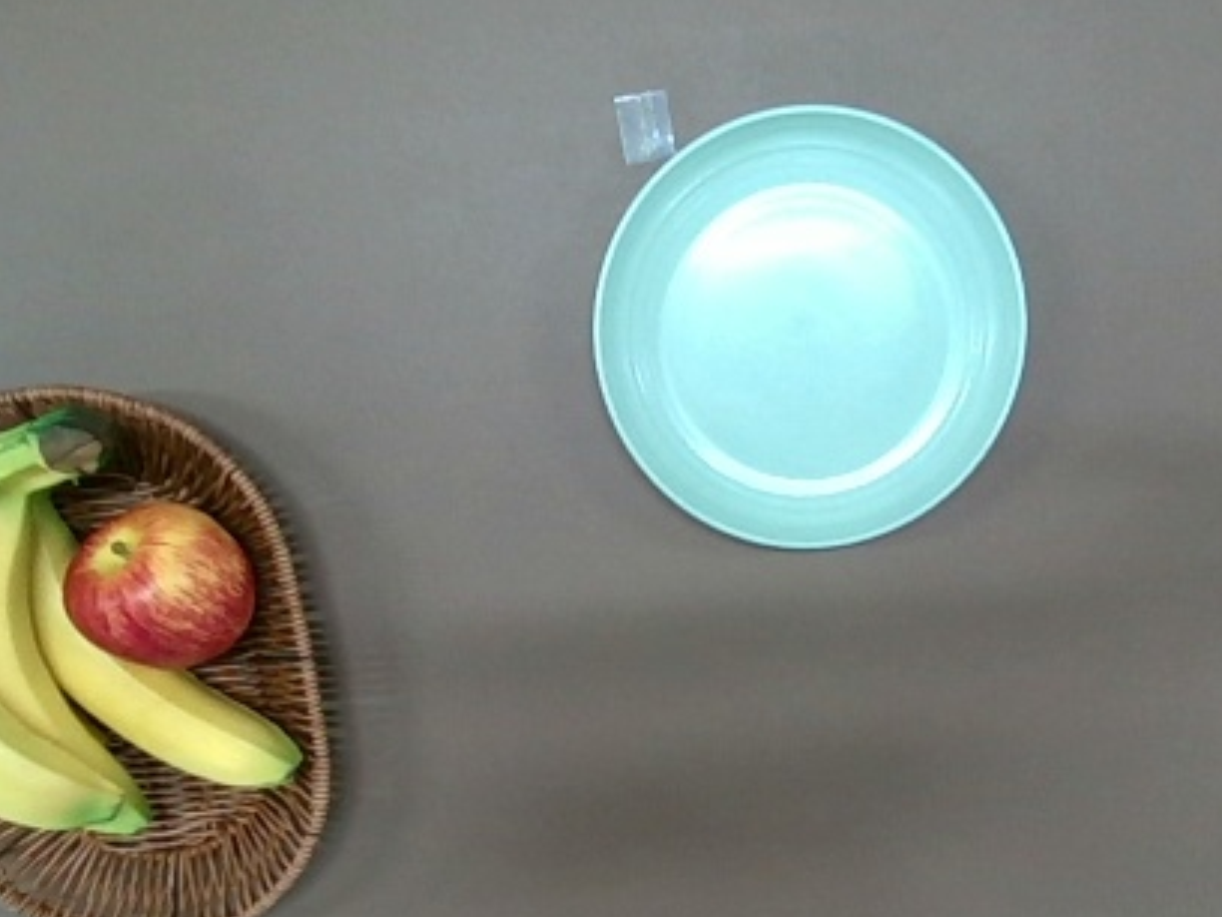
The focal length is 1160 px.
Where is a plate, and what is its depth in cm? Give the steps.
Pixel: (813, 301)
Endpoints: (654, 483), (965, 172)
Apparent size = √((965 - 654)² + (483 - 172)²) = 440 px
Physical size ≈ 19.9 cm
Depth = focal length × physical size / apparent size = 1160 × 19.9 / 440 = 52.5 cm
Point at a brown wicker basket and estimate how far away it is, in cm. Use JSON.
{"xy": [220, 849], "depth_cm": 59.2}
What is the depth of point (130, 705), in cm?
53.1
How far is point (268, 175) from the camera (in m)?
0.533
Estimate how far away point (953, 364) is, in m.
0.548
